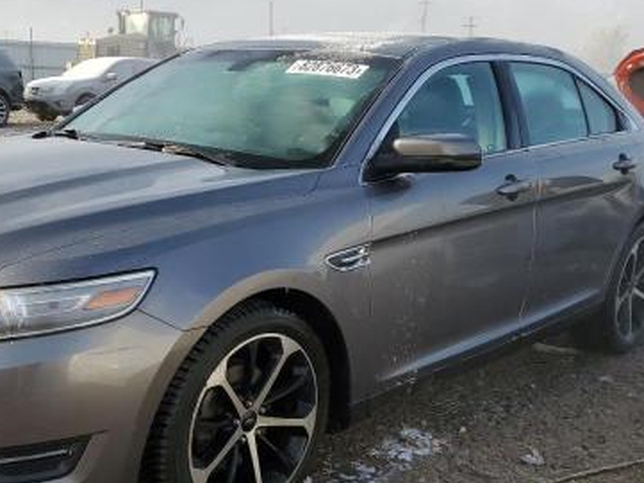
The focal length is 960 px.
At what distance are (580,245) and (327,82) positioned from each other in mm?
1559

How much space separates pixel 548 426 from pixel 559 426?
5 centimetres

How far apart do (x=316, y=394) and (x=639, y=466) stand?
1462mm

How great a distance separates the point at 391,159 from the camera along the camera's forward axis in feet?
11.2

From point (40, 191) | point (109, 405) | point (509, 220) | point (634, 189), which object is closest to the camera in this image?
point (109, 405)

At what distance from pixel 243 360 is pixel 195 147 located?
0.97 meters

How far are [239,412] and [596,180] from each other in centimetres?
243

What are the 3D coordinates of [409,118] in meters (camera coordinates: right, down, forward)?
(0.32, -0.46, 3.67)

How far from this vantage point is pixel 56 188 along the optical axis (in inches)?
118

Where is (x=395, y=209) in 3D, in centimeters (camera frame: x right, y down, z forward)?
(25, -11, 339)

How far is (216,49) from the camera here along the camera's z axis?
441 cm

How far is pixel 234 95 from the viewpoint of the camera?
12.7 ft

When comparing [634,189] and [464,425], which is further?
[634,189]

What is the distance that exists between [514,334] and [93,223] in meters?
2.12

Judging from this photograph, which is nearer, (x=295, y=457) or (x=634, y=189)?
(x=295, y=457)

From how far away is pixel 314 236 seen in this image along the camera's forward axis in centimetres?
308

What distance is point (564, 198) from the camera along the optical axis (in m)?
4.38

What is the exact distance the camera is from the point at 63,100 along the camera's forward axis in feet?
62.9

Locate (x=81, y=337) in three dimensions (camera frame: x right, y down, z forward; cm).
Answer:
(-63, 25, 246)

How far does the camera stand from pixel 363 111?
353 centimetres

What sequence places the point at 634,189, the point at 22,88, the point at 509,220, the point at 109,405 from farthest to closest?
the point at 22,88 → the point at 634,189 → the point at 509,220 → the point at 109,405

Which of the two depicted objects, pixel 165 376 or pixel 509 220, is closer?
pixel 165 376

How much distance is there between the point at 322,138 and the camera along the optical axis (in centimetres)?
346
